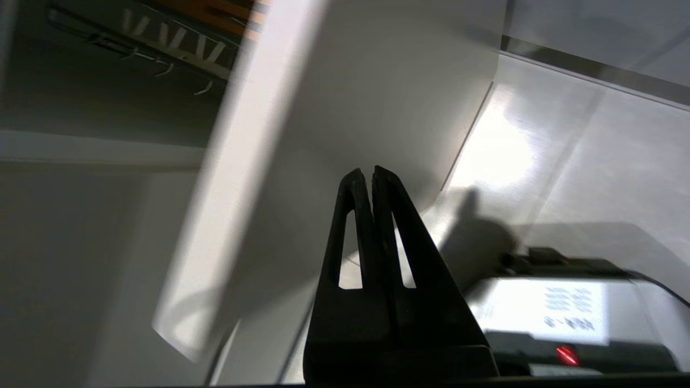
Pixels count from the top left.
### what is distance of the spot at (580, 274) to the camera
0.581 m

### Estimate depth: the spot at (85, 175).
0.270 m

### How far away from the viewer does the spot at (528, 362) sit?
0.610 m

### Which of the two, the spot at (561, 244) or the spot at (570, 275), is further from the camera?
the spot at (561, 244)

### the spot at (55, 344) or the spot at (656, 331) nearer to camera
the spot at (55, 344)

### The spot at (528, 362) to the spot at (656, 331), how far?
0.202 m

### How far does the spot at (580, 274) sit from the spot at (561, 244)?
0.120 m

